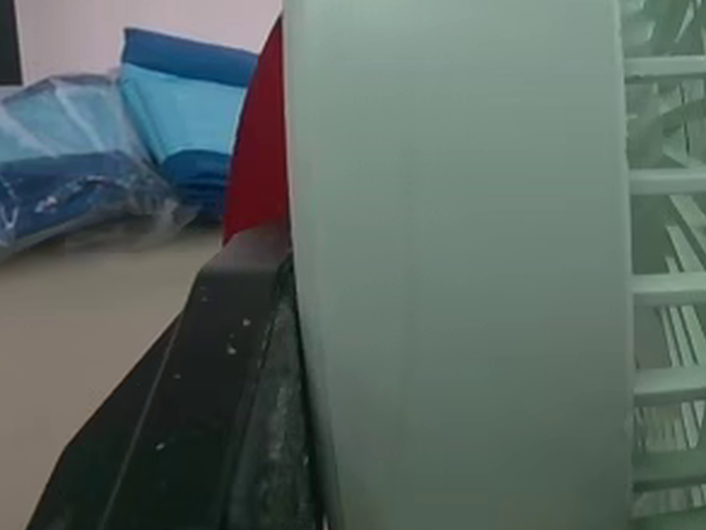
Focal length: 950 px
how far away is the spot at pixel <13, 275> from the camera in this shot
roughly 411 millimeters
Depth reading at the spot at pixel <340, 114>?
roughly 69 millimeters
Is the spot at pixel <133, 66> or the spot at pixel <333, 425> the nearer one?
the spot at pixel <333, 425>
From the spot at pixel <340, 114>, how far is the spot at pixel <290, 51>?
roughly 6 millimeters
How far off is the spot at pixel <437, 502> from whoever took this picture?
roughly 75 millimeters
Is it more than 34 millimeters from the camera to the spot at pixel <290, 51>?
yes
Could you work out the distance between the spot at pixel <333, 425> and the spot at pixel <437, 502>?
roughly 10 millimeters
